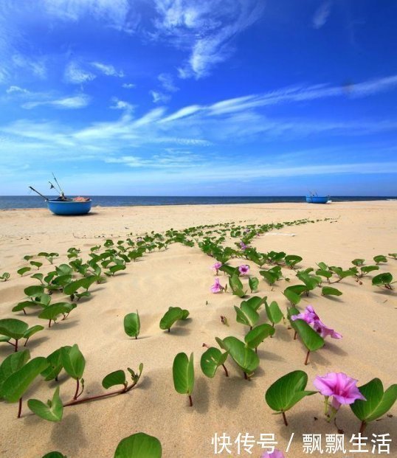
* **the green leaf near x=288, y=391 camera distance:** 13.6 inches
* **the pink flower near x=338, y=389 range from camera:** 13.1 inches
